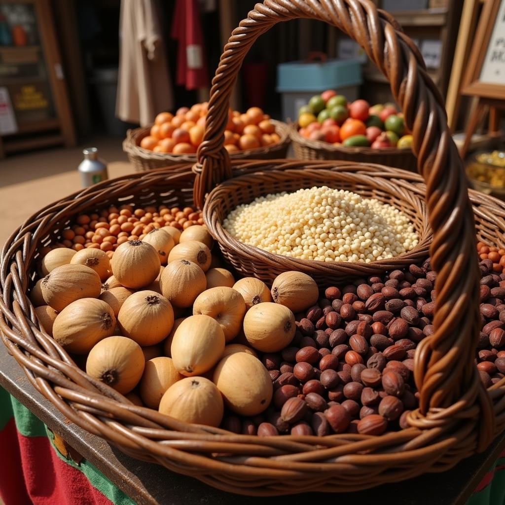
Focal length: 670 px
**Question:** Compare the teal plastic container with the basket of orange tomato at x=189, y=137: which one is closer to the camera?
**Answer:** basket of orange tomato

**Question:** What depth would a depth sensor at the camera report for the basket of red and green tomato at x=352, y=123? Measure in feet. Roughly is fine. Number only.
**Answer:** 5

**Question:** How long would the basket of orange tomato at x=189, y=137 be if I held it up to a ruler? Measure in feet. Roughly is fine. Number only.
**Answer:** 1

